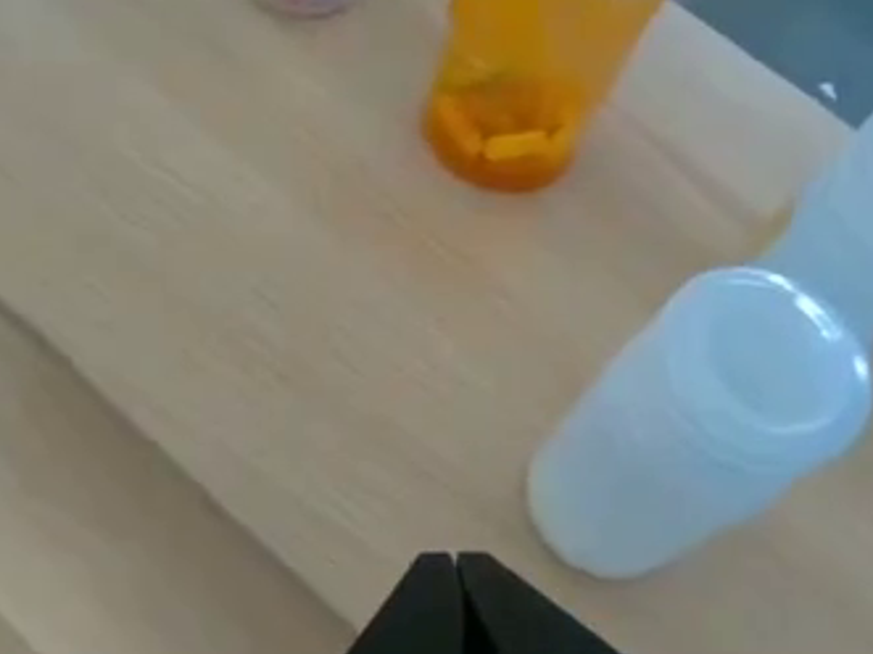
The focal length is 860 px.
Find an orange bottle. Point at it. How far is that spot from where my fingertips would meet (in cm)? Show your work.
Where the fingertips would meet: at (452, 590), depth ~ 10.9 cm
Orange bottle: at (520, 72), depth ~ 17.7 cm
Forward = object depth - fingertip depth = 17.7 - 10.9 = 6.8 cm
Right of the fingertips ~ 2.1 cm
Down from the fingertips ~ -9.6 cm
Straight-line distance = sqrt(forward**2 + right**2 + down**2) = sqrt(6.8**2 + 2.1**2 + (-9.6)**2) = 12.0 cm
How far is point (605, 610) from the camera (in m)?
0.164
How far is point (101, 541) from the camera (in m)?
0.303
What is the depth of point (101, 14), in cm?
20.8
